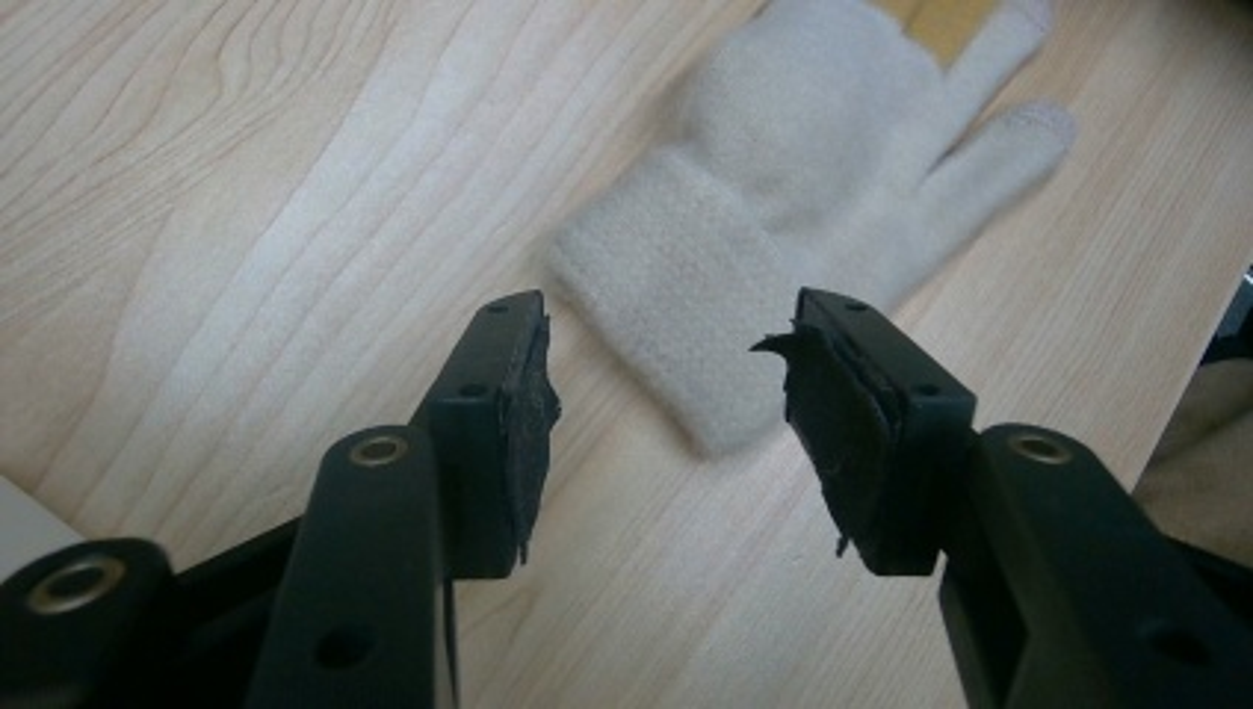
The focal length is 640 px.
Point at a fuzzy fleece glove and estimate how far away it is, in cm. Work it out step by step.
Location: (820, 184)
Endpoints: (713, 51), (923, 279)
Span in the image = √((923 - 713)² + (279 - 51)²) = 310 px
Real span ≈ 9.0 cm
Distance from the camera = focal length × real span / span in the image = 640 × 9.0 / 310 = 18.6 cm
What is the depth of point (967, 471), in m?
0.075
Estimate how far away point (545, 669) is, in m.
0.157
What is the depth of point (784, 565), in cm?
17.2
